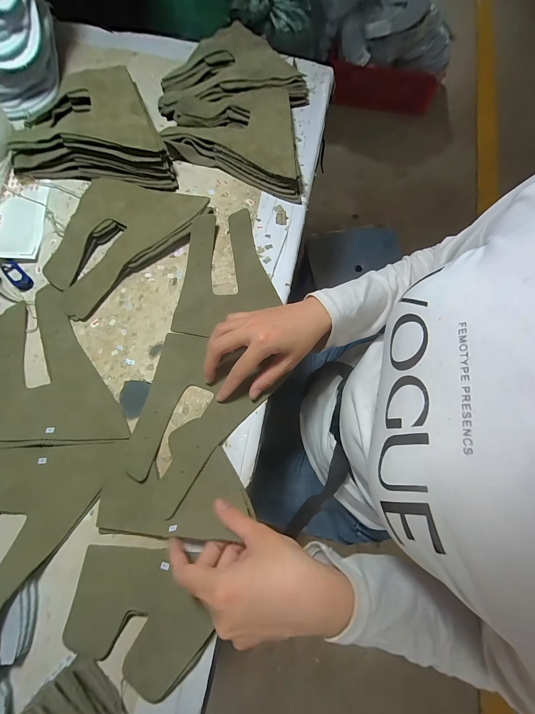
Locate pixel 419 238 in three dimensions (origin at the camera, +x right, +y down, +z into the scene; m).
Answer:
(0.839, -0.655, 1.569)

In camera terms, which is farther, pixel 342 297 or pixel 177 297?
pixel 177 297

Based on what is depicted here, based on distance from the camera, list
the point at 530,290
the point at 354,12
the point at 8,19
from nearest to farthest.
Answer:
1. the point at 530,290
2. the point at 8,19
3. the point at 354,12

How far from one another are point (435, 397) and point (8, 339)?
17.11 inches

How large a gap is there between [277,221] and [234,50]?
29.4 centimetres

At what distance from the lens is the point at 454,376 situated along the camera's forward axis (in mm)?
180

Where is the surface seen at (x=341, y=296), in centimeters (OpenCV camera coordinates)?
(8.4, -6.8, 32.0)

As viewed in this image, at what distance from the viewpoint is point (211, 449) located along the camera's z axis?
295 mm

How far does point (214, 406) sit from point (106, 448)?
11.7cm

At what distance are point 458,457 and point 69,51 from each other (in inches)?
30.93

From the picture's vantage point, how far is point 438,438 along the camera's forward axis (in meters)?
0.179

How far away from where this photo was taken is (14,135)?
387 millimetres

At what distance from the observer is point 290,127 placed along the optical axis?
0.390 metres

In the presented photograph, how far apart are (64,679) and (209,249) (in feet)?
1.388

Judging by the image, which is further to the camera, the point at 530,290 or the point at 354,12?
the point at 354,12

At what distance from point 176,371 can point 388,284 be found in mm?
272

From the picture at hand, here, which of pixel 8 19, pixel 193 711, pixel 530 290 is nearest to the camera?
pixel 530 290

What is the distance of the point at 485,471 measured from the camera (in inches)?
6.06

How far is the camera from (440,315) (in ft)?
0.657

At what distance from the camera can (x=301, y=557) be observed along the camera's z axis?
21.7cm

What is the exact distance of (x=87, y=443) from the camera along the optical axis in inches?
11.67

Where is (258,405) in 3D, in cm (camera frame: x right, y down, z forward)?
(-1.0, 5.3, 31.4)

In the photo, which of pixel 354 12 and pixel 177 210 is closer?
pixel 177 210
